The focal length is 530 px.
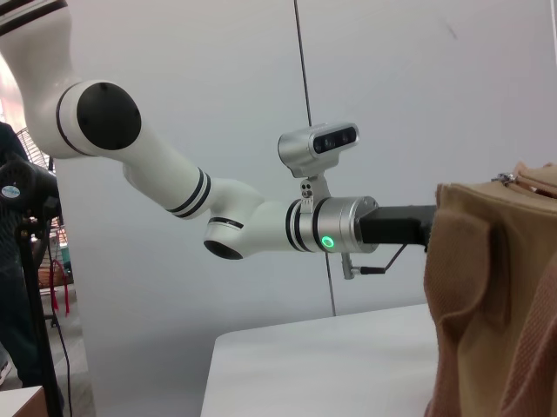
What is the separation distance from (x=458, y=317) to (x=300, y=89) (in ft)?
1.843

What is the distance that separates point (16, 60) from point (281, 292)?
514 millimetres

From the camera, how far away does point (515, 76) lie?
0.838m

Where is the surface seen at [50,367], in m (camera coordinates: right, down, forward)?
(-0.687, 0.465, 1.561)

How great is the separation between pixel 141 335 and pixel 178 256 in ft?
0.444

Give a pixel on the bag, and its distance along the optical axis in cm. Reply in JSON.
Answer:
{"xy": [496, 305], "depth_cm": 31.1}

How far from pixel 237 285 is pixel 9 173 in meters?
0.966

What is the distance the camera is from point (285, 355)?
69.9 centimetres

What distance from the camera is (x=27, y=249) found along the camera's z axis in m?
1.568

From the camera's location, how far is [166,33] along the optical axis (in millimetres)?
802

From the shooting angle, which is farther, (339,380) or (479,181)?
(479,181)

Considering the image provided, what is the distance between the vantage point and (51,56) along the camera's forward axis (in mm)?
471

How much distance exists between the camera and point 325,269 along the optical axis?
845 millimetres

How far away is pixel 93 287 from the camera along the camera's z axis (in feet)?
2.663

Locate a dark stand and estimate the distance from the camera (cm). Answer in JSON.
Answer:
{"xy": [30, 261], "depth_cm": 157.1}

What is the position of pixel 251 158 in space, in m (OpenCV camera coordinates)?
(-0.051, -0.081, 0.827)

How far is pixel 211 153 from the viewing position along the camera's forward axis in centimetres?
82.1

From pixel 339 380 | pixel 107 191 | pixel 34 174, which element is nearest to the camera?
pixel 339 380
